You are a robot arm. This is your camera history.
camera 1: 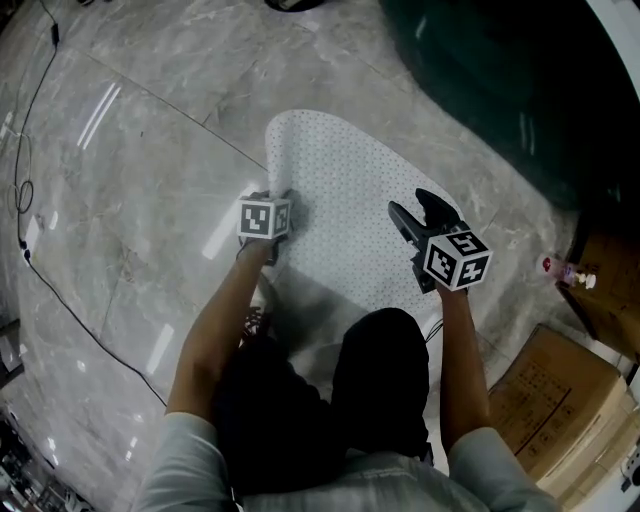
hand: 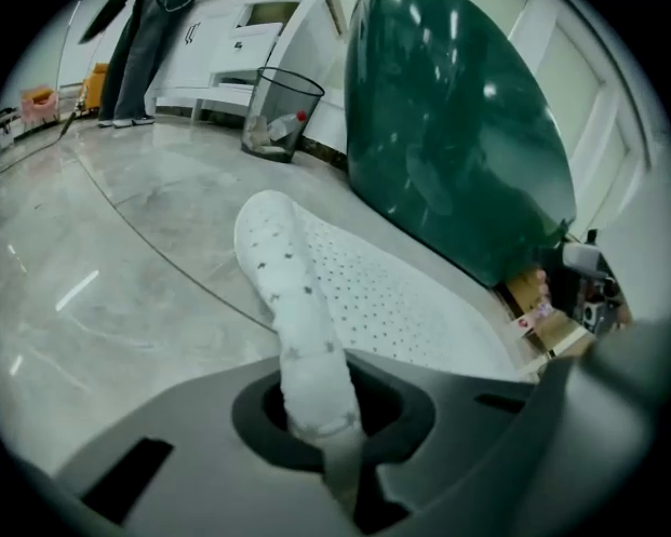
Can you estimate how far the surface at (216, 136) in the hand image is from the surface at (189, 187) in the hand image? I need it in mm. 588
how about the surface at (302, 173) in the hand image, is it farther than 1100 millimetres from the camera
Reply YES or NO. NO
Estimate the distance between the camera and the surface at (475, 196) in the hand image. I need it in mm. 321
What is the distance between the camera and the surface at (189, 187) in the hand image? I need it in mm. 181
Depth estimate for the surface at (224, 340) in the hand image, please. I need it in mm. 85
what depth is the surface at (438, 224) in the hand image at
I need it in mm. 421
